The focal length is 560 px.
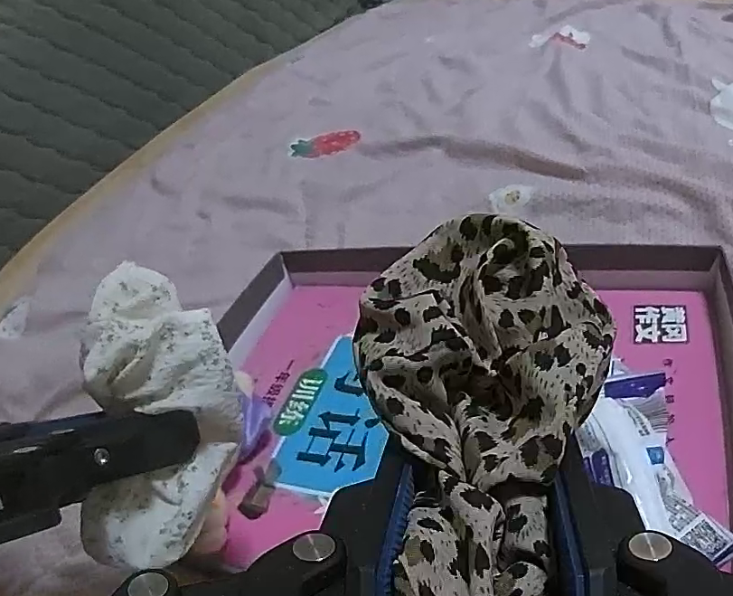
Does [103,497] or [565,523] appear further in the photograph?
[103,497]

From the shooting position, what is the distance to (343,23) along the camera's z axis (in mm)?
1035

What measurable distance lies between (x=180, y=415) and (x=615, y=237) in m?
0.292

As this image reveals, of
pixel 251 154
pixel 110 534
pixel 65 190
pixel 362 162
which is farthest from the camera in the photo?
pixel 65 190

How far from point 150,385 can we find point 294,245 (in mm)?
297

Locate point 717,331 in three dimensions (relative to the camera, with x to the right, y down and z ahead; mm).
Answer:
(187, 19, 258)

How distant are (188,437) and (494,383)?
10.9cm

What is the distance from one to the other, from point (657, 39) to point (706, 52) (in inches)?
3.17

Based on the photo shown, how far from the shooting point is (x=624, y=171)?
376 millimetres

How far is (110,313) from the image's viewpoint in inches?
6.97

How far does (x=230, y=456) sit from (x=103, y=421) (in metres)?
0.046

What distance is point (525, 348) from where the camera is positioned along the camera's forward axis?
107mm

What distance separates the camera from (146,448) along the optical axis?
160mm

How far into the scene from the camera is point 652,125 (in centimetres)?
43.0

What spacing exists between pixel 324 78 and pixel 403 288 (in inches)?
26.39

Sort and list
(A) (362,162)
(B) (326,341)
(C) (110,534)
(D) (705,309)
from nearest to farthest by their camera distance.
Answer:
(C) (110,534) < (D) (705,309) < (B) (326,341) < (A) (362,162)

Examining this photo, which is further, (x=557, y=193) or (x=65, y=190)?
(x=65, y=190)

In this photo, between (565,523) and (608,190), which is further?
(608,190)

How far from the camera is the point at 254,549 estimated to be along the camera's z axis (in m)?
0.246

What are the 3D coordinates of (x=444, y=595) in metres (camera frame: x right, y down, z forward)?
(0.011, 0.049, 0.082)

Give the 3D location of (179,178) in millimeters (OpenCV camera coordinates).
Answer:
(-218, -133, 606)

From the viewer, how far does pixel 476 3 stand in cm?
87.1

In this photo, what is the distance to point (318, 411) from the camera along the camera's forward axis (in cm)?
30.7
